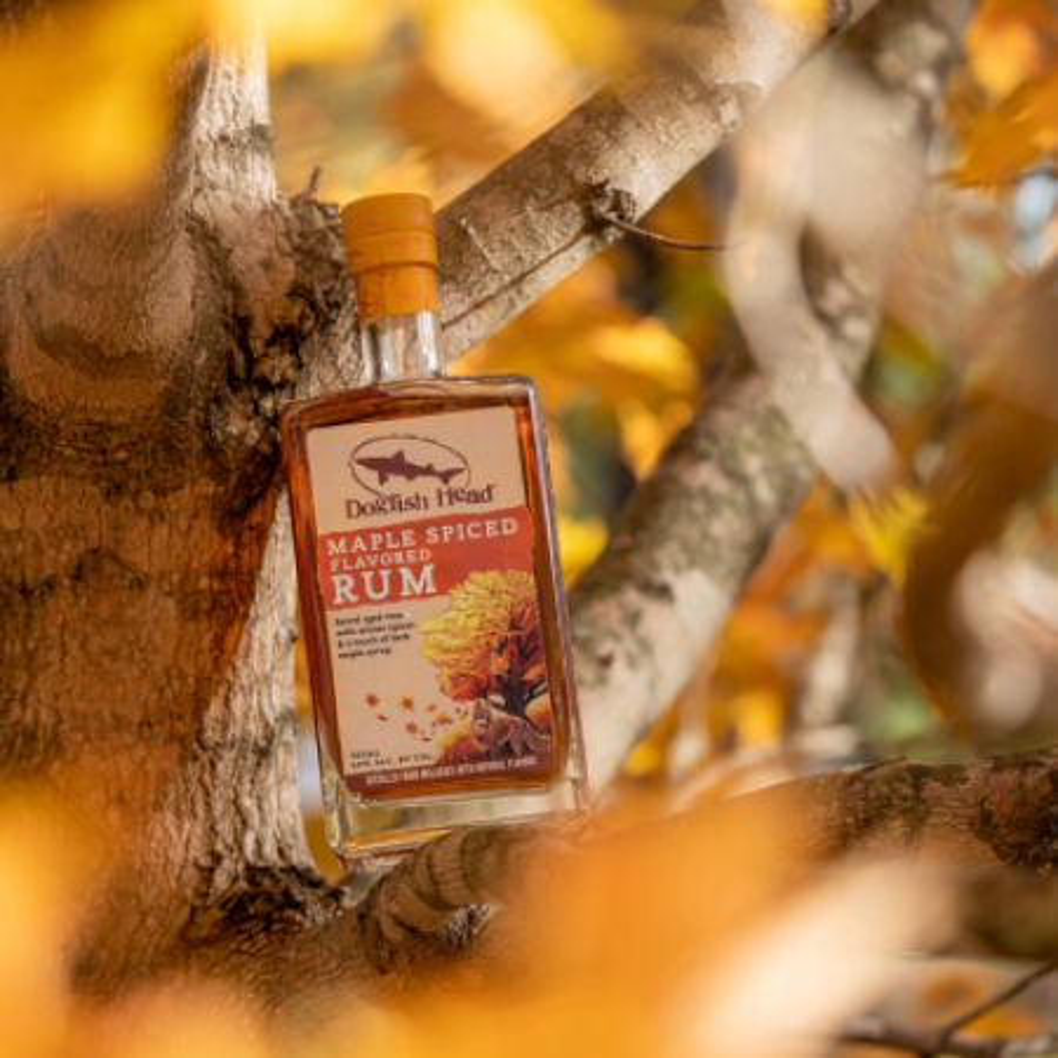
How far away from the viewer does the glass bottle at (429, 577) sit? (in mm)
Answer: 575 mm or so.
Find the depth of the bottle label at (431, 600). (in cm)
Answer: The bottle label at (431, 600) sits about 57.6 cm away.
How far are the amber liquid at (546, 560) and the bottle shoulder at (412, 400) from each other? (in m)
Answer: Roughly 0.075 m.
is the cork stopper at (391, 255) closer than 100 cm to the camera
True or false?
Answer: True
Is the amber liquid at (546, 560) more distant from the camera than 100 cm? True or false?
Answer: False
